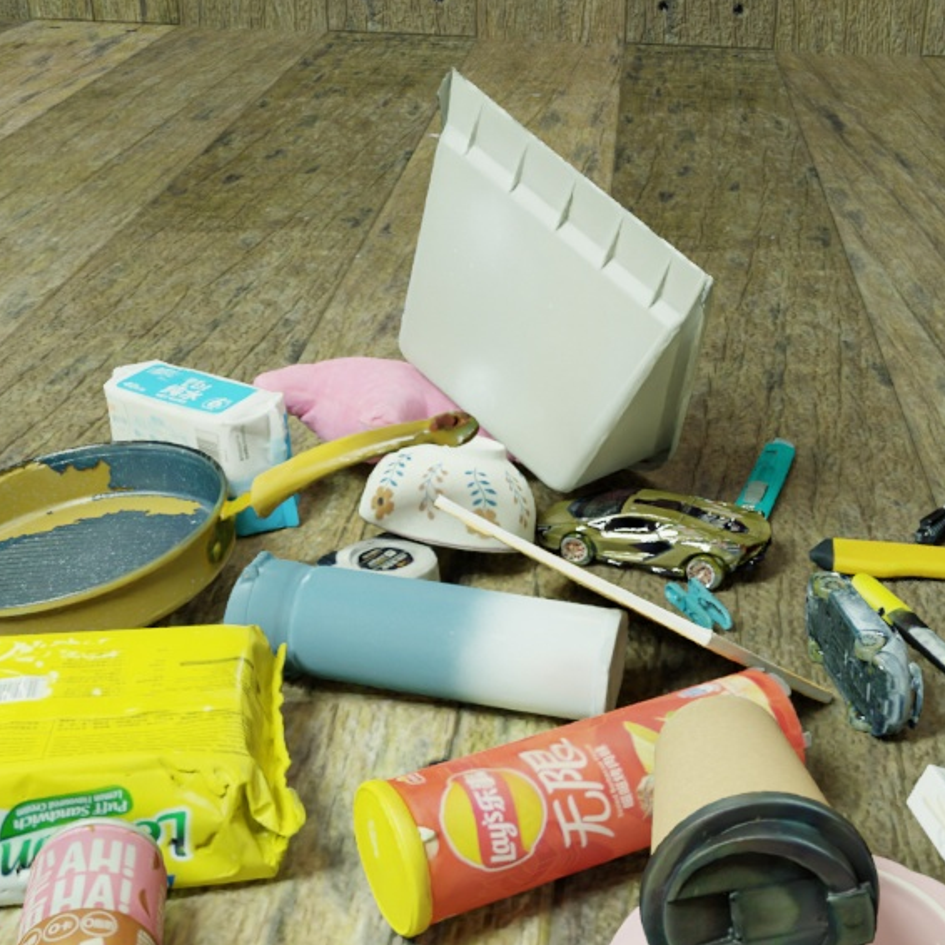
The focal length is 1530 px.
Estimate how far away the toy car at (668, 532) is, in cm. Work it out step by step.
Opposite edges: (544, 512), (762, 556)
Real size across the view ~ 14.5 cm
Size in the image = sqrt((762 - 544)**2 + (556 - 512)**2) = 222 px
Distance = focal length * real size / size in the image = 1530 * 14.5 / 222 = 99.9 cm
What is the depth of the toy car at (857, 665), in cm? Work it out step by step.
Opposite edges: (818, 571), (906, 731)
Real size across the view ~ 10.3 cm
Size in the image = sqrt((906 - 818)**2 + (731 - 571)**2) = 183 px
Distance = focal length * real size / size in the image = 1530 * 10.3 / 183 = 86.1 cm
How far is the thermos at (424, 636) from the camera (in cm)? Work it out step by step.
Opposite edges: (226, 605), (622, 669)
Real size across the view ~ 22.1 cm
Size in the image = sqrt((622 - 226)**2 + (669 - 605)**2) = 401 px
Distance = focal length * real size / size in the image = 1530 * 22.1 / 401 = 84.3 cm
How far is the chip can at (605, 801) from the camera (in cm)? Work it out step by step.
Opposite edges: (363, 868), (793, 706)
Real size across the view ~ 21.8 cm
Size in the image = sqrt((793 - 363)**2 + (868 - 706)**2) = 460 px
Distance = focal length * real size / size in the image = 1530 * 21.8 / 460 = 72.5 cm
